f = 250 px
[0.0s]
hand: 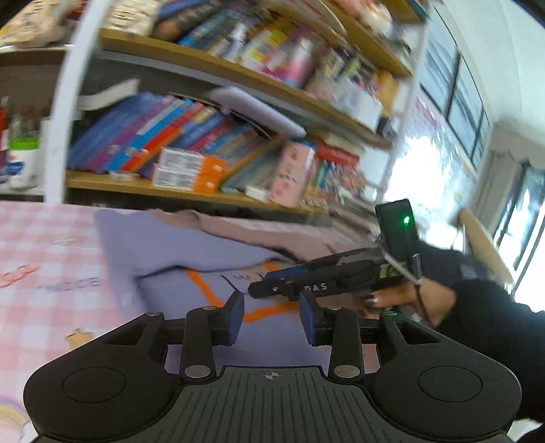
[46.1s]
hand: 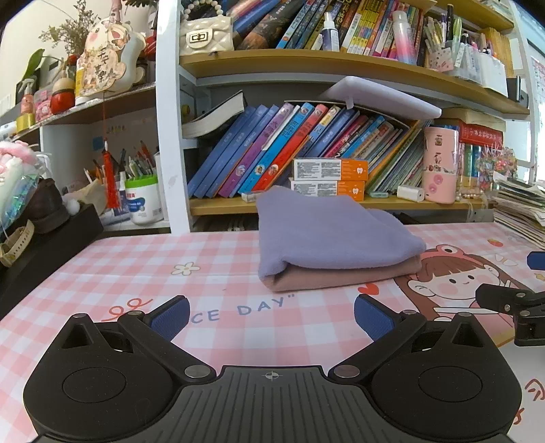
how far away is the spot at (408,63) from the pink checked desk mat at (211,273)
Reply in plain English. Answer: The 3D distance between the pink checked desk mat at (211,273) and the spot at (408,63) comes to 0.567 meters.
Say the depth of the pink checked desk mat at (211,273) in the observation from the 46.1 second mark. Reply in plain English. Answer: The camera is separated from the pink checked desk mat at (211,273) in the observation from the 46.1 second mark by 0.320 meters.
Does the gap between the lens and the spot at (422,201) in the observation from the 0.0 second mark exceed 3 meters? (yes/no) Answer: no
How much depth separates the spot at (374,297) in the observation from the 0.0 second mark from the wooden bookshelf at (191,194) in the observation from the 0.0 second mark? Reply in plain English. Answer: Along the optical axis, the wooden bookshelf at (191,194) in the observation from the 0.0 second mark lies beyond the spot at (374,297) in the observation from the 0.0 second mark by 0.282 meters.
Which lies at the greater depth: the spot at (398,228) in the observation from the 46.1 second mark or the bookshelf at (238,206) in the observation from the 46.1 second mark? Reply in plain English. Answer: Of the spot at (398,228) in the observation from the 46.1 second mark and the bookshelf at (238,206) in the observation from the 46.1 second mark, the one farther from the camera is the bookshelf at (238,206) in the observation from the 46.1 second mark.
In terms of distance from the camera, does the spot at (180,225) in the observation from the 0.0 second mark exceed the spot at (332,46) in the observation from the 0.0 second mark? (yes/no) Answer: no
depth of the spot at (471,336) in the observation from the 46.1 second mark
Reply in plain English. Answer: The camera is separated from the spot at (471,336) in the observation from the 46.1 second mark by 0.064 meters.
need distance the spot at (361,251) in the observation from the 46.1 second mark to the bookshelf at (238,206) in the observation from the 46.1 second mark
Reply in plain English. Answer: The direct distance between the spot at (361,251) in the observation from the 46.1 second mark and the bookshelf at (238,206) in the observation from the 46.1 second mark works out to 0.278 meters.
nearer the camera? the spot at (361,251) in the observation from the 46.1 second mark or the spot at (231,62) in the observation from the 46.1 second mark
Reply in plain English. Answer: Comparing the spot at (361,251) in the observation from the 46.1 second mark with the spot at (231,62) in the observation from the 46.1 second mark, the nearer to the camera is the spot at (361,251) in the observation from the 46.1 second mark.
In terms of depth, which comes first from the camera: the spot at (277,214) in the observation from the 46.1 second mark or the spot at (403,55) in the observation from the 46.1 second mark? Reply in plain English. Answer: Weighing the spot at (277,214) in the observation from the 46.1 second mark against the spot at (403,55) in the observation from the 46.1 second mark for camera distance, the nearer is the spot at (277,214) in the observation from the 46.1 second mark.
